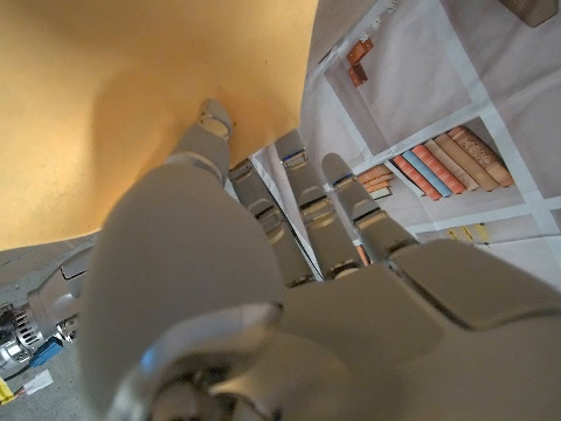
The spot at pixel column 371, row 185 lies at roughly 59.2 centimeters from the camera.
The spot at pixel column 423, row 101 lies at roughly 44.9 centimeters from the camera.
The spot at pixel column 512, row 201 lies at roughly 43.9 centimeters from the camera.
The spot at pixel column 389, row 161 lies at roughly 53.7 centimeters from the camera.
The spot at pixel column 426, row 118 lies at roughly 46.0 centimeters from the camera.
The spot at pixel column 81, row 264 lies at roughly 27.3 centimeters from the camera.
